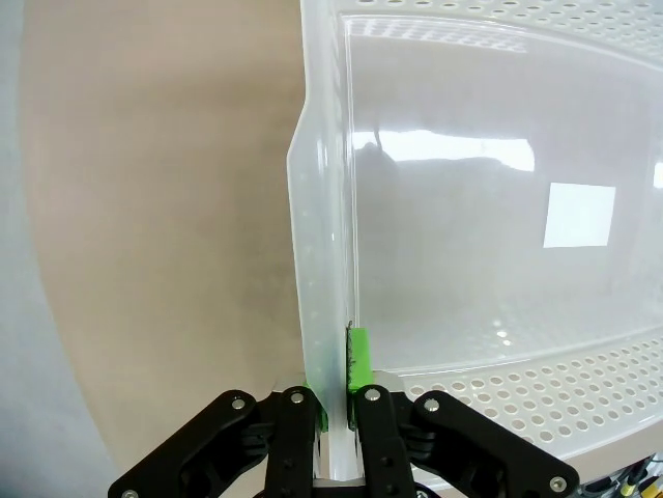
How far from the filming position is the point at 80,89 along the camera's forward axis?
150 millimetres

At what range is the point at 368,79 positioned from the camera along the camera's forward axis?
155 millimetres

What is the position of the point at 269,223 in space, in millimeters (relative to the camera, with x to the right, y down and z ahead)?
(-29, -15, 176)

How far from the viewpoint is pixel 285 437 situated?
0.088m

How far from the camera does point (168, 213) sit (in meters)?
0.174

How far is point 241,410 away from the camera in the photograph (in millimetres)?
96

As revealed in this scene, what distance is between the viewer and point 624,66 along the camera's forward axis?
14.9 centimetres

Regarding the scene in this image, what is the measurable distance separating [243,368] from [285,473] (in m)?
0.136

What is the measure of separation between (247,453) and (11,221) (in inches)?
8.12

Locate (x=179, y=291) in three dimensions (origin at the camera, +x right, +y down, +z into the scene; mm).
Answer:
(-81, 19, 188)

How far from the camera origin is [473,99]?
15.7 centimetres

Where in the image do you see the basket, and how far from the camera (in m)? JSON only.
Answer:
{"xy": [320, 259], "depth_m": 0.105}

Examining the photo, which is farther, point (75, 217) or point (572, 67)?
point (75, 217)

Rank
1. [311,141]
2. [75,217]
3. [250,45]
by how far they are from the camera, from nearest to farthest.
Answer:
[311,141]
[250,45]
[75,217]

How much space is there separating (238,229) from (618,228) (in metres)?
0.217

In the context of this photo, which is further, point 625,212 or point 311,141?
point 625,212

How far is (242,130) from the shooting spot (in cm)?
16.1

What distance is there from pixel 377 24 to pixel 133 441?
1.012ft
